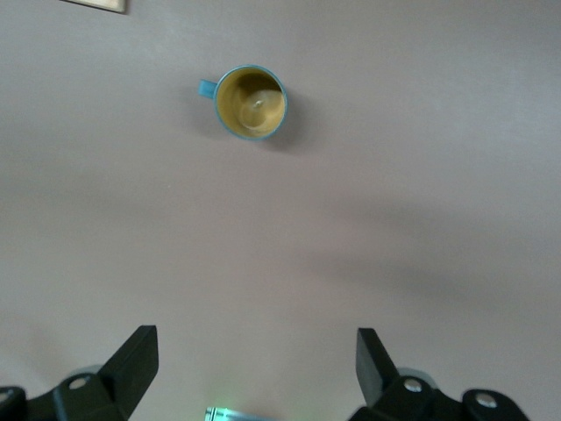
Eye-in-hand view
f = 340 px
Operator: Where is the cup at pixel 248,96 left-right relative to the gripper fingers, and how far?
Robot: Left 33 mm.
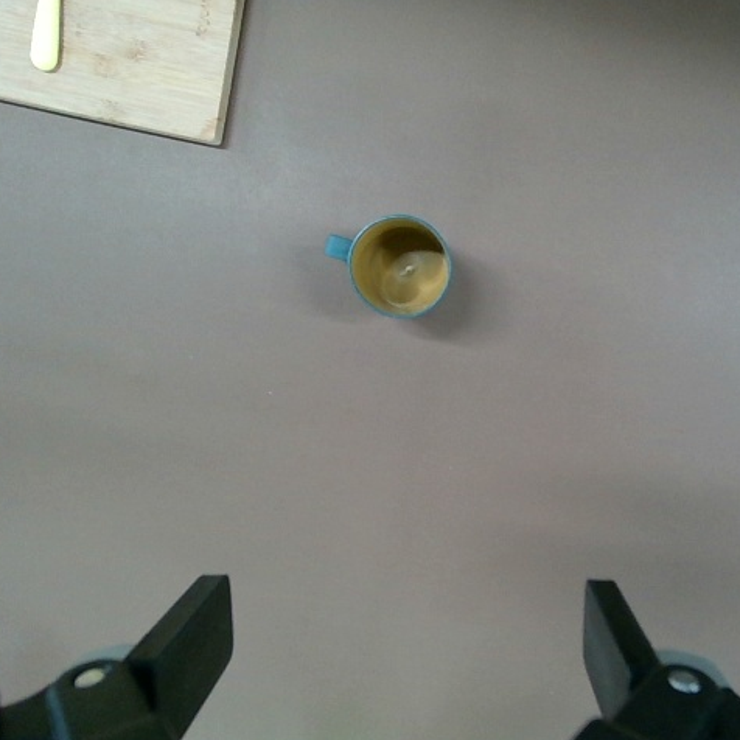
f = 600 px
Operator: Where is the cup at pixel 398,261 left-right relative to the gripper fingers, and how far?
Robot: Left 37 mm.
